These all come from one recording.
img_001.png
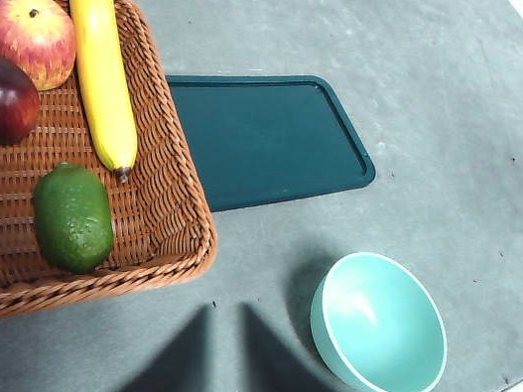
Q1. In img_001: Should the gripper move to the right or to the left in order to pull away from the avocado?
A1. right

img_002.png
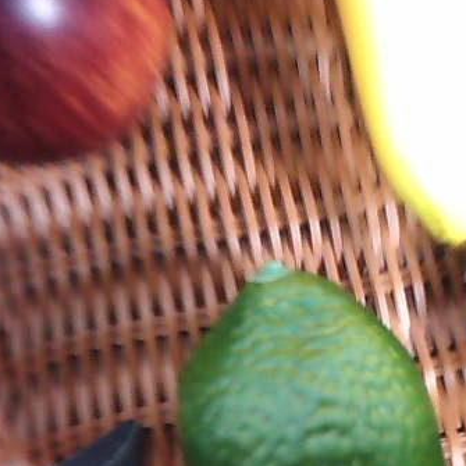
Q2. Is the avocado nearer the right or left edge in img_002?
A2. right

